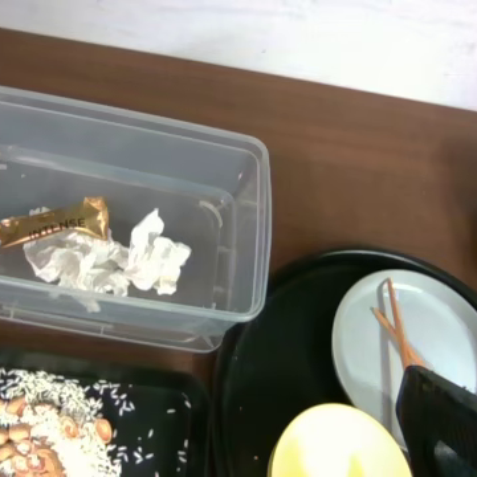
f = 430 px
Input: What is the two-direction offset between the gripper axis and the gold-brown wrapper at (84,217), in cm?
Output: left 10.2 / down 8.8
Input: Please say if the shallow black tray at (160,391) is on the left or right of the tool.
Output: left
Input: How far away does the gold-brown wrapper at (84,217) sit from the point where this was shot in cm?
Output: 40.5
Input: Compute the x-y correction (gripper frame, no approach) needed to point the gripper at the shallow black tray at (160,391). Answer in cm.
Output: left 2.9 / down 22.6
